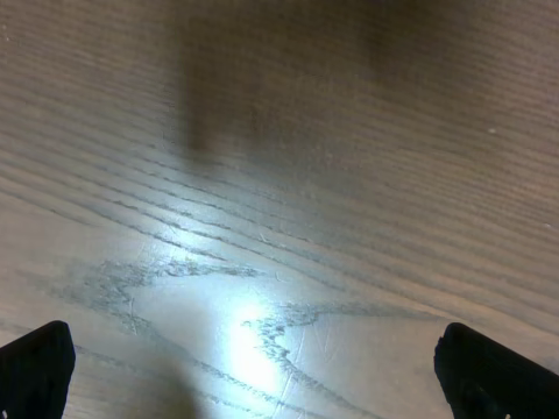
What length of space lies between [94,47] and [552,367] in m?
0.292

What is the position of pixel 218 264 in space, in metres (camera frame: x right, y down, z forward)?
(-0.032, 0.029, 0.194)

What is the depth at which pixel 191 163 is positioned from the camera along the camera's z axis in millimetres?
180

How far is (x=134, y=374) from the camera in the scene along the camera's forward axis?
0.210m

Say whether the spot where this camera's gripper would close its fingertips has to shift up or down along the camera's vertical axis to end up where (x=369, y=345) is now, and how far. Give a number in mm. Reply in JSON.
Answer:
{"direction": "down", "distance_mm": 41}

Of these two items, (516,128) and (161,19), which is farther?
(516,128)

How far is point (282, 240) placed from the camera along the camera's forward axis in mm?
193

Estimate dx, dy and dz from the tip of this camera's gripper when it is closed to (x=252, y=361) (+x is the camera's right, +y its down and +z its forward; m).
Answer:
(-0.008, 0.051, 0.116)

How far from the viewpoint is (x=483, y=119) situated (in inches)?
7.16

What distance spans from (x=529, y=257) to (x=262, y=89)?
160mm

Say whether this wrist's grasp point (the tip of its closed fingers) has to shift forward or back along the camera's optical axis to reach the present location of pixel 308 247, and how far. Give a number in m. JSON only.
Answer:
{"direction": "forward", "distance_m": 0.100}

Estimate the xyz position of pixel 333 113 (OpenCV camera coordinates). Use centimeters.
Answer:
(2.5, -4.4, 17.7)

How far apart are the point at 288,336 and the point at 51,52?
0.183 m

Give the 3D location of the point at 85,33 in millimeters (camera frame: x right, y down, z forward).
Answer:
(-86, -79, 161)

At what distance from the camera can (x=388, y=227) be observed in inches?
7.64

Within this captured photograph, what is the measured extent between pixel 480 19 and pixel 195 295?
18.6 cm

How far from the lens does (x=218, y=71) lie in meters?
0.169

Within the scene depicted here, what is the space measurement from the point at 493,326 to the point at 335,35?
173 mm

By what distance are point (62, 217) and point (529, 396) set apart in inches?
7.61

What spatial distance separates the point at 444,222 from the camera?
0.639ft

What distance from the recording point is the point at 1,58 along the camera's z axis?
162mm

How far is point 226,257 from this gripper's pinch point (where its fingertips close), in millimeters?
101

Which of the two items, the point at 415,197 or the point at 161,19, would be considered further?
the point at 415,197

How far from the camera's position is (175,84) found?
170 mm
